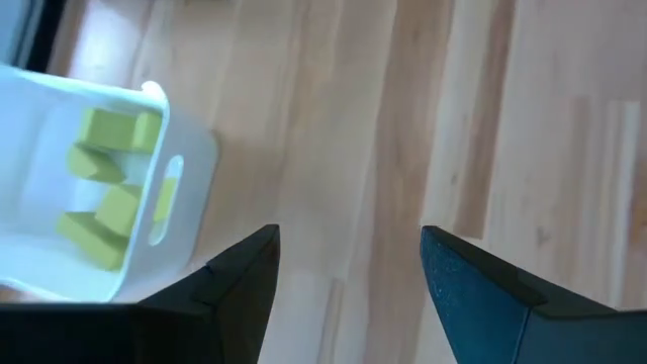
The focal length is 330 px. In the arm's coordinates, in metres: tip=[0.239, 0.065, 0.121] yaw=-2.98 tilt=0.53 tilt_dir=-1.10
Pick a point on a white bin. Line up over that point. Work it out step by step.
White bin: at (45, 268)
Going straight down, the gripper lands at: (373, 239)
Offset right in the image ≈ -0.224 m
Offset up in the image ≈ -0.020 m
Image right, in the arm's axes = (cos(yaw), sin(yaw)) = (cos(-2.98), sin(-2.98)) = (-0.987, -0.161)
Image up, in the arm's axes = (-sin(yaw), cos(yaw)) = (0.161, -0.987)
Move = offset right * image right + offset up * image up = -0.224 * (-0.987, -0.161) + (-0.020) * (0.161, -0.987) = (0.218, 0.056) m
Goal = tip + move = (0.239, 0.065) + (0.218, 0.056) = (0.457, 0.121) m
Length of the move = sqrt(0.218^2 + 0.056^2) = 0.225 m
Already lined up (within 0.02 m)? 0.225 >= 0.02, so no
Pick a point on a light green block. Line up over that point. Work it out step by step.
Light green block: at (119, 205)
Going straight down, the gripper lands at: (373, 239)
Offset right in the image ≈ -0.184 m
Offset up in the image ≈ 0.025 m
Image right, in the arm's axes = (cos(yaw), sin(yaw)) = (cos(-2.98), sin(-2.98)) = (-0.987, -0.161)
Image up, in the arm's axes = (-sin(yaw), cos(yaw)) = (0.161, -0.987)
Move = offset right * image right + offset up * image up = -0.184 * (-0.987, -0.161) + 0.025 * (0.161, -0.987) = (0.186, 0.005) m
Goal = tip + move = (0.239, 0.065) + (0.186, 0.005) = (0.425, 0.070) m
Length of the move = sqrt(0.186^2 + 0.005^2) = 0.186 m
Already lined up (within 0.02 m)? 0.186 >= 0.02, so no
